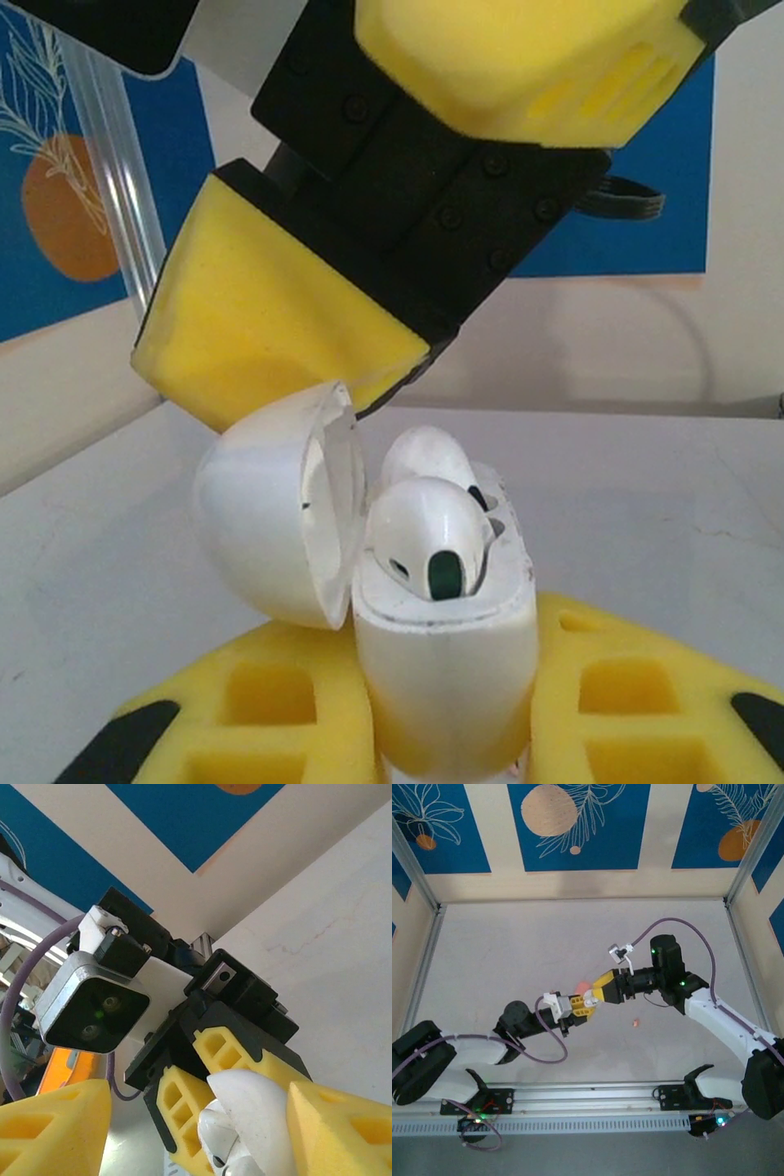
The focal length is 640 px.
Check which of the spot at pixel column 668, row 206 and the charging case located at column 444, row 653 is farther from the camera. Reply in plain English.
Answer:
In terms of distance to the camera, between the spot at pixel column 668, row 206 and the charging case located at column 444, row 653 the larger belongs to the spot at pixel column 668, row 206.
which of the lid located at column 273, row 523 and the spot at pixel column 531, row 178 does the camera see from farther away
Reply in plain English.
Answer:
Comparing the lid located at column 273, row 523 with the spot at pixel column 531, row 178, the object at greater depth is the spot at pixel column 531, row 178.
does the spot at pixel column 253, row 583 sit closer to the lens than the spot at pixel column 16, row 220 does
Answer:
yes
